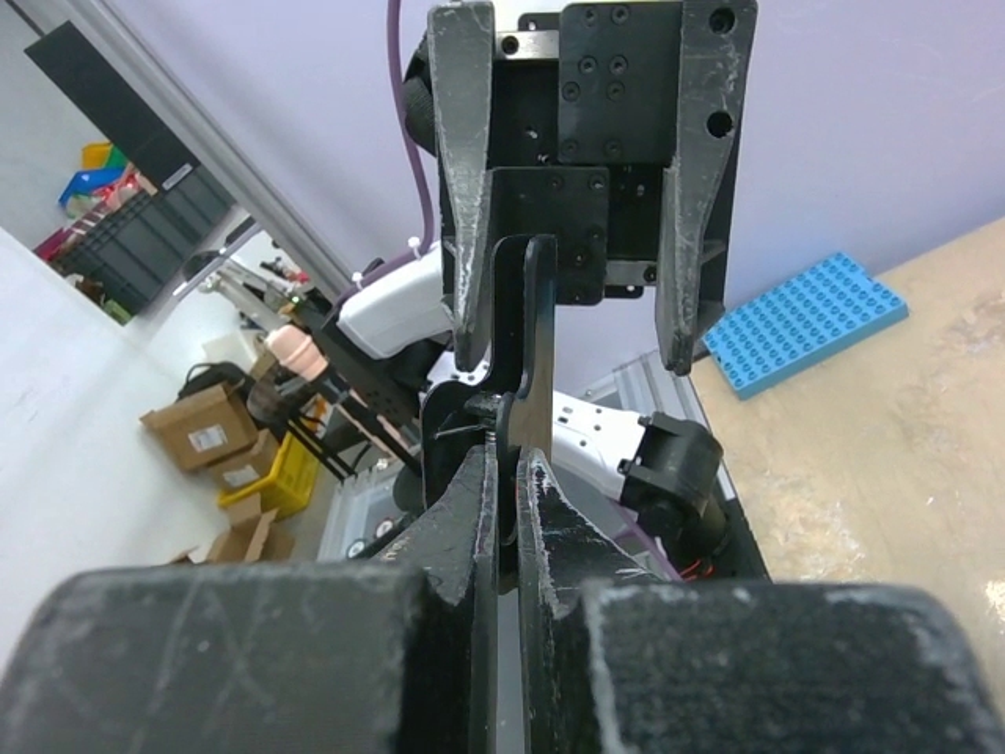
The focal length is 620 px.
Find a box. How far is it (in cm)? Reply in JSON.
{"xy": [204, 428], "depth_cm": 249.2}
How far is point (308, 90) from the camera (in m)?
0.594
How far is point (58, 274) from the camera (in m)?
2.494
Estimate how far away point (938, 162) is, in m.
0.663
